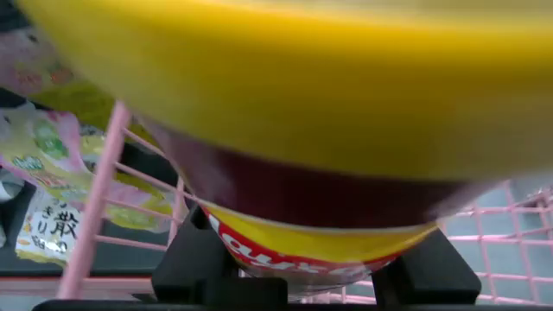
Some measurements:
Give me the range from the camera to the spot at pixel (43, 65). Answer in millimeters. 275 mm
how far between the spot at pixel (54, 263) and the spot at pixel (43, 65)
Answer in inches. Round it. 11 in
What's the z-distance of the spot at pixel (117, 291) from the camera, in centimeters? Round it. 37 cm
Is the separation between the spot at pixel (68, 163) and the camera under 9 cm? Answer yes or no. no
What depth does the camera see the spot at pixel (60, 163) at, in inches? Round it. 9 in
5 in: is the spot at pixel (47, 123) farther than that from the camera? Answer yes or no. yes
